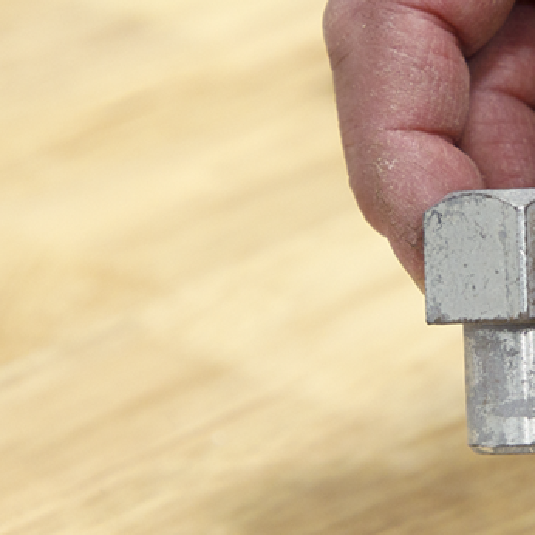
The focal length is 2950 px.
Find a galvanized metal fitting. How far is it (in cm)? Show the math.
Location: (501, 319)
Edges: (470, 190), (534, 452)
Size in pixels = √((534 - 470)² + (452 - 190)²) = 270 px
Physical size ≈ 4.9 cm
Distance = focal length × physical size / size in pixels = 2950 × 4.9 / 270 = 53.5 cm
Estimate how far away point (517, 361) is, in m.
0.538
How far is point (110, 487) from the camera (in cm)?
60.3
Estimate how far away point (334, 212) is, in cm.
72.3
